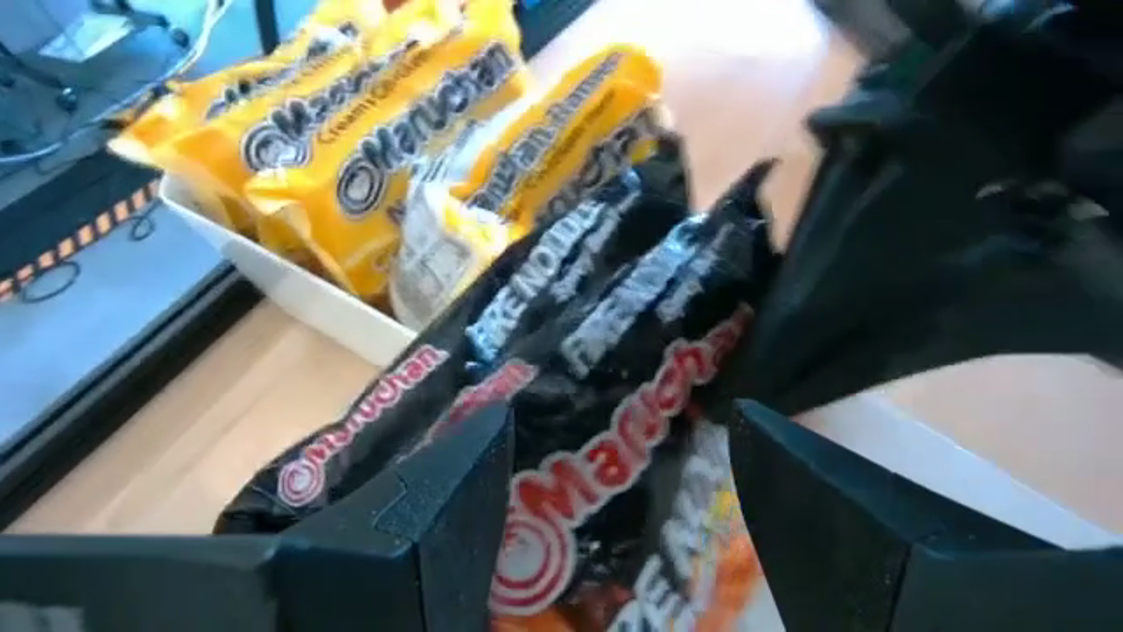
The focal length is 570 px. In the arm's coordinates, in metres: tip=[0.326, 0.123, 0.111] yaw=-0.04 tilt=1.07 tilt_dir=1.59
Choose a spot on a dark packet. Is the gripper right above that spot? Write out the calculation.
Dark packet: pixel (597, 351)
Going straight down, the gripper lands at: (622, 459)
Offset right in the image: about -0.004 m
Offset up in the image: about 0.018 m
Image right, in the arm's axes = (cos(yaw), sin(yaw)) = (cos(-0.04), sin(-0.04)) = (0.999, -0.040)
Image up, in the arm's axes = (-sin(yaw), cos(yaw)) = (0.040, 0.999)
Move = offset right * image right + offset up * image up = -0.004 * (0.999, -0.040) + 0.018 * (0.040, 0.999) = (-0.003, 0.018) m
Goal = tip + move = (0.326, 0.123) + (-0.003, 0.018) = (0.323, 0.141) m
Length of the move = sqrt((-0.003)^2 + 0.018^2) = 0.018 m
Lined up (within 0.02 m)? 0.018 < 0.02, so yes
